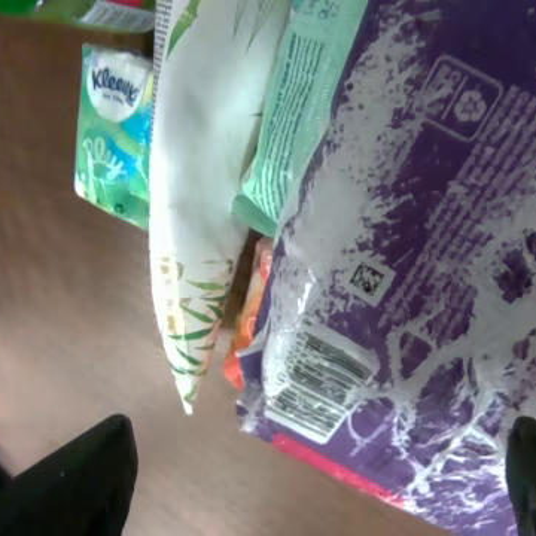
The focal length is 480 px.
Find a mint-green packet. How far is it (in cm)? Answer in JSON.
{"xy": [116, 90], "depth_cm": 20.5}
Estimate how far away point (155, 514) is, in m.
0.334
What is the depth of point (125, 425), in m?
0.091
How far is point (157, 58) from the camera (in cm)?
16.1
